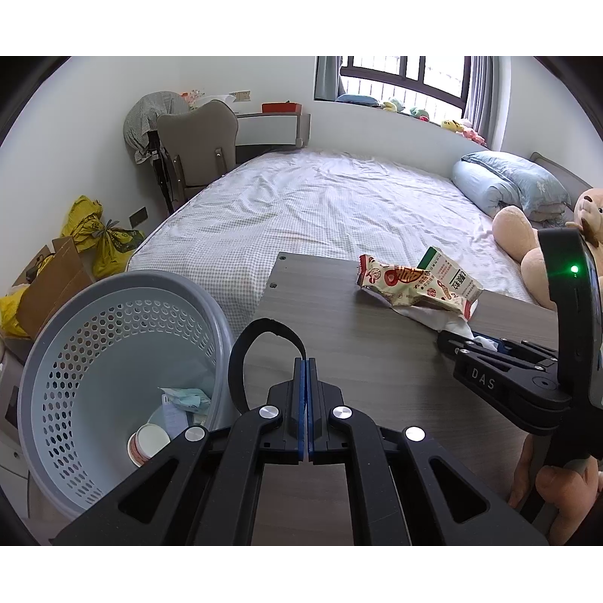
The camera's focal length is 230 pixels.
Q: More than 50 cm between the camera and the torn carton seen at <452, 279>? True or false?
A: false
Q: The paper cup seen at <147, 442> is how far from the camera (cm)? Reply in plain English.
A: From the lens, the paper cup seen at <147, 442> is about 23 cm away.
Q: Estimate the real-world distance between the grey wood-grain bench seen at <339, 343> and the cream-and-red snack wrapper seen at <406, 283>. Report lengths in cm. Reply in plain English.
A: The real-world distance between the grey wood-grain bench seen at <339, 343> and the cream-and-red snack wrapper seen at <406, 283> is approximately 9 cm.
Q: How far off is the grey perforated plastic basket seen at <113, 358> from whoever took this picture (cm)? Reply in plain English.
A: The grey perforated plastic basket seen at <113, 358> has a depth from the camera of 24 cm.
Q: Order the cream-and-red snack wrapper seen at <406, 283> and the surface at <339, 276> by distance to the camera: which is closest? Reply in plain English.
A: For the cream-and-red snack wrapper seen at <406, 283> versus the surface at <339, 276>, closer to the camera is the cream-and-red snack wrapper seen at <406, 283>.
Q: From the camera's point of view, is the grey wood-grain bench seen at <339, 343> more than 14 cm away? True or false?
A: true
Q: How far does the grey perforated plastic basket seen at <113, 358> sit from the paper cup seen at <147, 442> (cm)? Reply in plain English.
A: As the crow flies, the paper cup seen at <147, 442> to the grey perforated plastic basket seen at <113, 358> is 13 cm.
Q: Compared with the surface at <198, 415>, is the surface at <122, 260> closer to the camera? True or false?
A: false
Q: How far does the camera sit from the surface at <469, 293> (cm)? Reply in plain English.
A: Looking through the camera, the surface at <469, 293> is about 19 cm away.
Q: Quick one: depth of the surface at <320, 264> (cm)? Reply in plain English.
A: The surface at <320, 264> sits 26 cm from the camera.
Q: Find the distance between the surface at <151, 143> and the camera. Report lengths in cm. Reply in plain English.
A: By my estimate, the surface at <151, 143> is 82 cm from the camera.
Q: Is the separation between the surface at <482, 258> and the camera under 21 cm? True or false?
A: false
